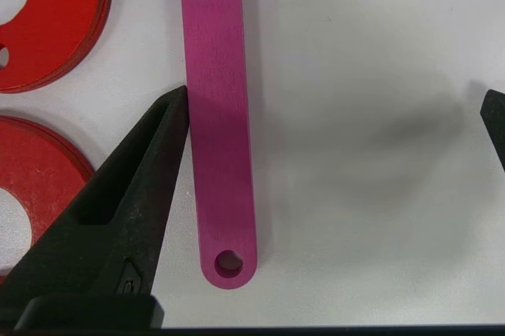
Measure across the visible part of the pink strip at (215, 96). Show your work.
True size ≈ 1.7 cm
Opposite edges: (188, 98), (247, 94)
Size in pixels = sqrt((247 - 188)^2 + (98 - 94)^2) = 59 px
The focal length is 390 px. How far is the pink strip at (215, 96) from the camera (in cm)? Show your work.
Depth = focal length * true size / size in pixels = 390 * 1.7 / 59 = 11.2 cm
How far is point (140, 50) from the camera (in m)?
0.125
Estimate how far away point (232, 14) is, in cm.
11.1
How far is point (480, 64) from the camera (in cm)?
13.2
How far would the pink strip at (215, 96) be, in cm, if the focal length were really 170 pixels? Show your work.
Depth = focal length * true size / size in pixels = 170 * 1.7 / 59 = 4.9 cm
